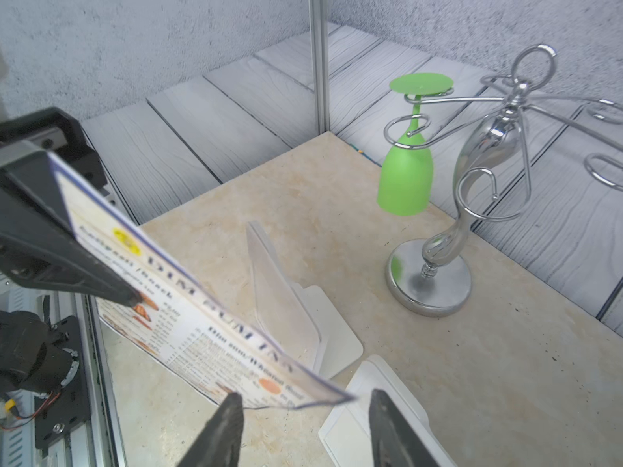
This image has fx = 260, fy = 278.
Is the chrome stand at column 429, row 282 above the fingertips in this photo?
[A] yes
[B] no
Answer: A
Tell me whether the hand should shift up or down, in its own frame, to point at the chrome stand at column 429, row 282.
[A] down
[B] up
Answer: A
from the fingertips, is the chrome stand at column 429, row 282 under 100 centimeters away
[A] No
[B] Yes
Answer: B
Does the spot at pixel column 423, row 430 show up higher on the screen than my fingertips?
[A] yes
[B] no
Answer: B
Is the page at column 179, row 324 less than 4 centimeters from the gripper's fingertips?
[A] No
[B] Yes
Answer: A
